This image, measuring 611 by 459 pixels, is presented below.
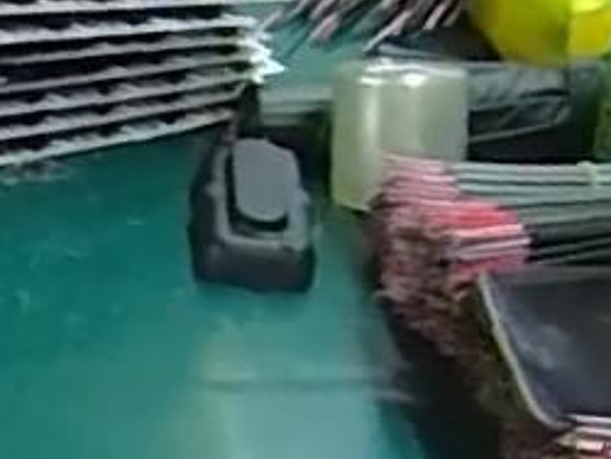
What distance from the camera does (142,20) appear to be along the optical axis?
68.5 cm

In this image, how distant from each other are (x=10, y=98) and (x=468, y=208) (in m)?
0.242

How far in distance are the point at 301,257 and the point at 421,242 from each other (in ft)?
0.255

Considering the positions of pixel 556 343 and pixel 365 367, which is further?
pixel 365 367

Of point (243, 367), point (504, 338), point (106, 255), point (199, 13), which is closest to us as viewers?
point (504, 338)

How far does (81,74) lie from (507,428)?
28.9 cm

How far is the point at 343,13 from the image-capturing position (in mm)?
885

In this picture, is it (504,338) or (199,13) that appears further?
(199,13)

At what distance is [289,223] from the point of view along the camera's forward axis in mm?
618

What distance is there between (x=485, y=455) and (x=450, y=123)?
204mm

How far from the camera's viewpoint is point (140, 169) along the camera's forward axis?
708mm

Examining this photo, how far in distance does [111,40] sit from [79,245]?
106 millimetres

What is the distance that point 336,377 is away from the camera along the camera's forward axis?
1.853 feet

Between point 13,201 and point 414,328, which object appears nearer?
point 414,328

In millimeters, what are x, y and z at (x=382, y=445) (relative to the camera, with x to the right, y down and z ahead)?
(28, 79, 529)

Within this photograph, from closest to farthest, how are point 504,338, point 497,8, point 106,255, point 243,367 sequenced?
1. point 504,338
2. point 243,367
3. point 106,255
4. point 497,8

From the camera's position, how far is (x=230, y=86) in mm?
743

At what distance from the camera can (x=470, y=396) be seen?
55.4 centimetres

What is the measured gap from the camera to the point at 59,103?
2.264ft

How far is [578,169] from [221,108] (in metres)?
0.213

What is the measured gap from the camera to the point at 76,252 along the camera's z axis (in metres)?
0.634

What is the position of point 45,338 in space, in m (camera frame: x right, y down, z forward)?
(-0.103, 0.043, 0.570)

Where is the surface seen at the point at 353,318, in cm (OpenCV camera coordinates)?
(2.0, 3.7, 59.7)
